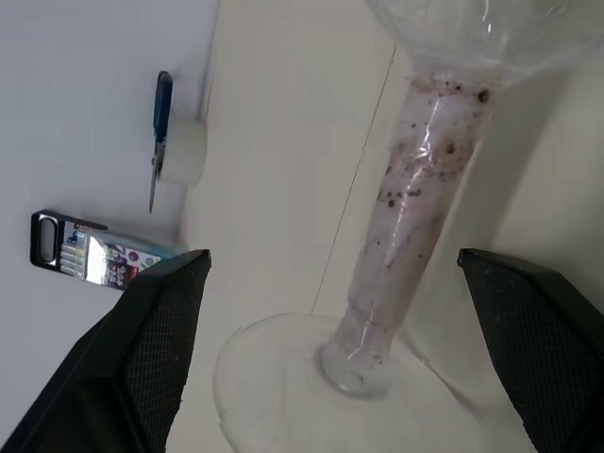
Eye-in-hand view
<question>Find the distance between the spot at (x=413, y=367) and the camera. Answer in centimetres. Digits only.</question>
<answer>10.9</answer>
<question>Is it the case that the spot at (x=517, y=206) is closer to the camera than the spot at (x=139, y=333)?</question>
<answer>nope</answer>
<question>Given the spot at (x=519, y=202) and the spot at (x=188, y=55), return the one farther from the camera.</question>
<answer>spot at (x=188, y=55)</answer>
<question>Camera-to-spot at (x=553, y=58) range, in centimetres? Digits only.</question>
<answer>7.5</answer>
<question>how far is the spot at (x=375, y=407) from the spot at (x=519, y=202) in real life
Answer in centimetres. Digits only.</question>
<answer>7.0</answer>
